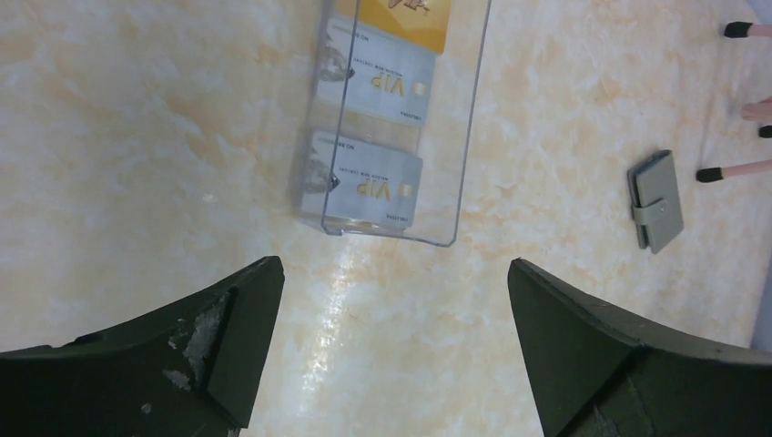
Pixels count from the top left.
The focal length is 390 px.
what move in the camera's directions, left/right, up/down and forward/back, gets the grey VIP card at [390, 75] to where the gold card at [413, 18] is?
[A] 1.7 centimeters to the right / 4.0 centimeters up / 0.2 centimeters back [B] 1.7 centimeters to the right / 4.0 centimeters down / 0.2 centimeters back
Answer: [A] 1.7 centimeters to the right / 4.0 centimeters up / 0.2 centimeters back
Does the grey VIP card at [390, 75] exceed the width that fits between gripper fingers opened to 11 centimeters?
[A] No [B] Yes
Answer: [A] No
